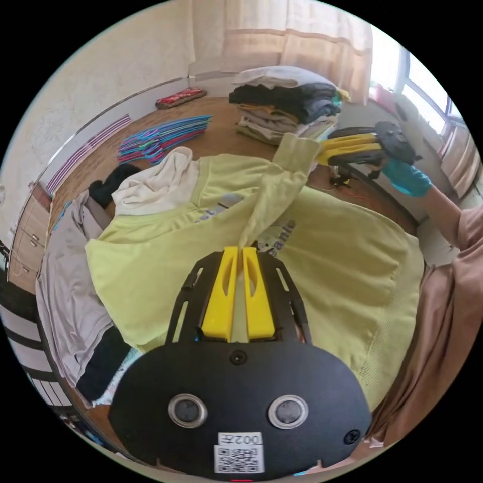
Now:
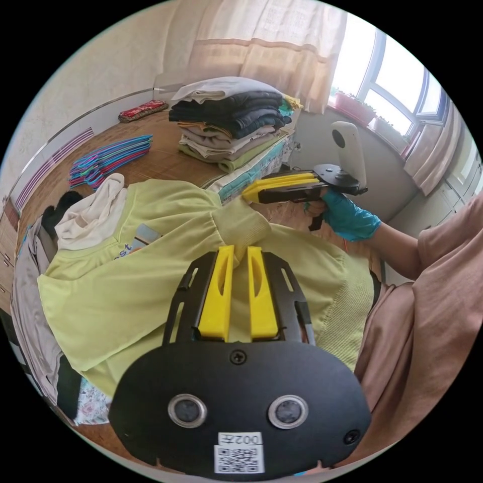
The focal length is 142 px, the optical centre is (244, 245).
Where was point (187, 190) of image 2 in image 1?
[265, 165]
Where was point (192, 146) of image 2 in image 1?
[254, 128]
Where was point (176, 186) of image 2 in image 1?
[252, 162]
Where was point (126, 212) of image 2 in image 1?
[202, 181]
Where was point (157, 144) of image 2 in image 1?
[211, 126]
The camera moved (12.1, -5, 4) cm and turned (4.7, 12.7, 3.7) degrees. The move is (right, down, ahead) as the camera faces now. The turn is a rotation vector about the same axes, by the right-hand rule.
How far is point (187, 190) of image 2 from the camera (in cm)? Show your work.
In image 1: (265, 165)
Lens distortion: too large to triangulate
Depth ~ 37.0 cm
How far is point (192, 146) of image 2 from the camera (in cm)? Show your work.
In image 1: (254, 128)
Lens distortion: too large to triangulate
Depth ~ 51.0 cm
